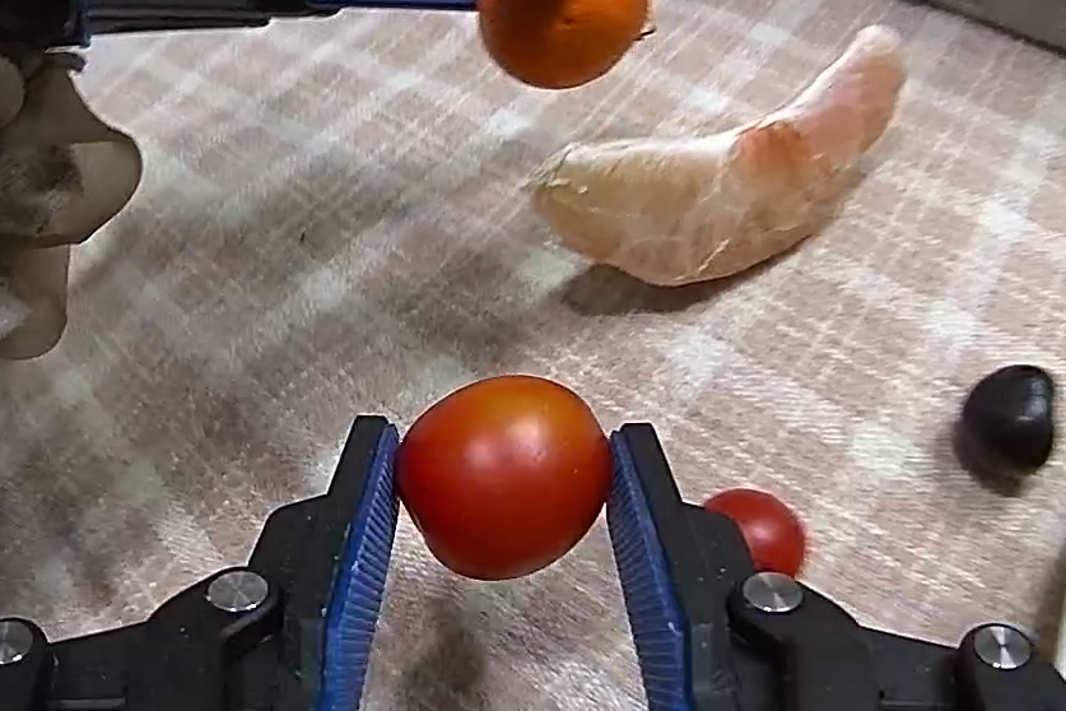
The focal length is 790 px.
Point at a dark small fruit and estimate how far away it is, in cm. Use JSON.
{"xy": [1009, 414], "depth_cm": 13.3}
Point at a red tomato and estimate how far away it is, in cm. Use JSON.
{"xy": [506, 465], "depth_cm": 10.9}
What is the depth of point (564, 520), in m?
0.111
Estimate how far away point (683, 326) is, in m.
0.187
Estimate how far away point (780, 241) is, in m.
0.187
